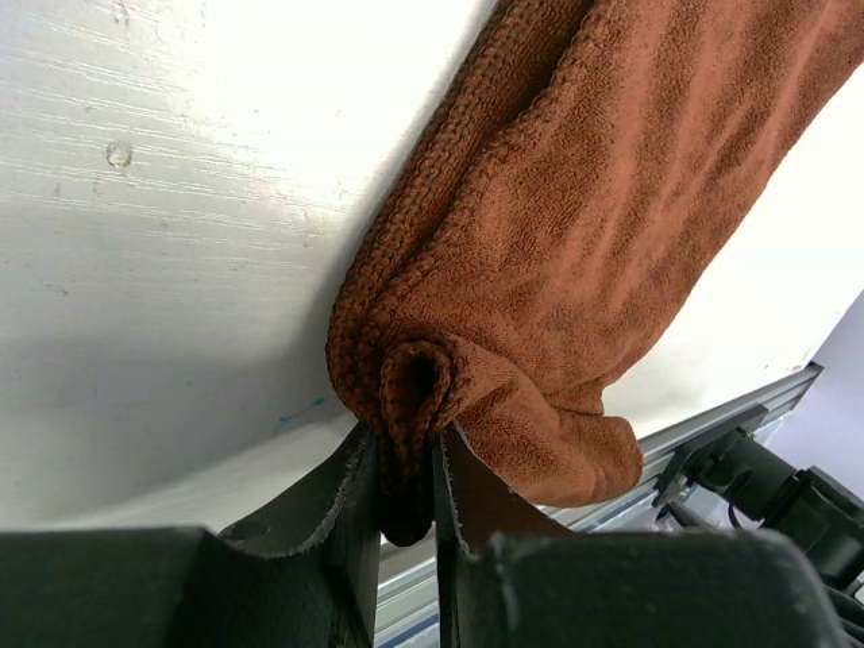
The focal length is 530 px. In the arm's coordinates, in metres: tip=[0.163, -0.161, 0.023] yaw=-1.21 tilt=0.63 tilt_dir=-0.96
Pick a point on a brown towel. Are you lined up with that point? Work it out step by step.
Brown towel: at (604, 138)
Where the gripper would land if it went straight down: (383, 383)
Offset right in the image ≈ 0.060 m
Offset up in the image ≈ 0.066 m
Image right, in the arm's axes = (cos(yaw), sin(yaw)) = (cos(-1.21), sin(-1.21)) = (0.353, -0.936)
Image up, in the arm's axes = (-sin(yaw), cos(yaw)) = (0.936, 0.353)
Move = offset right * image right + offset up * image up = 0.060 * (0.353, -0.936) + 0.066 * (0.936, 0.353) = (0.083, -0.033) m
Goal = tip + move = (0.163, -0.161) + (0.083, -0.033) = (0.246, -0.194) m
Length of the move = sqrt(0.083^2 + (-0.033)^2) = 0.089 m
Lined up (within 0.02 m)? 0.089 >= 0.02, so no
